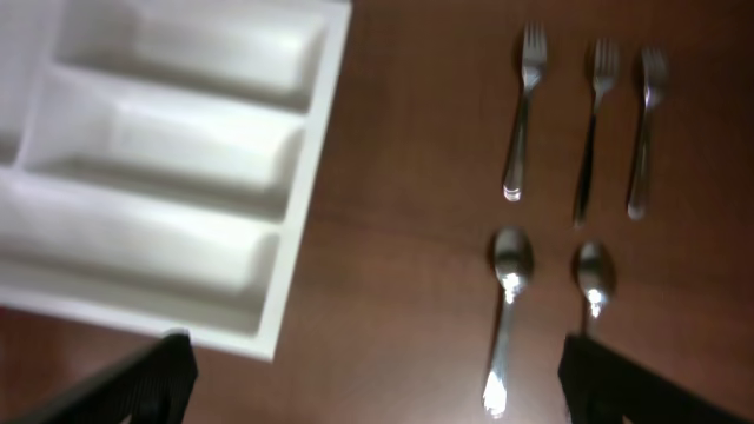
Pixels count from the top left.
How much left-right adjustment before the fingers are lined up with the metal spoon at (514, 258)? Round it. right by 0.14 metres
what is distance of the fork at (535, 42) to the camera
Round it. approximately 0.41 metres
Calculate the tool-frame translation, excluding approach, that aligns the gripper with the fork at (535, 42). Round it. right by 0.17 metres, then up by 0.07 metres
Does the metal handle at (516, 154) lie left or right of the jaws? right
How far away along the pointing direction is the metal handle at (516, 154) from the gripper fingertips? Round it. approximately 0.32 metres
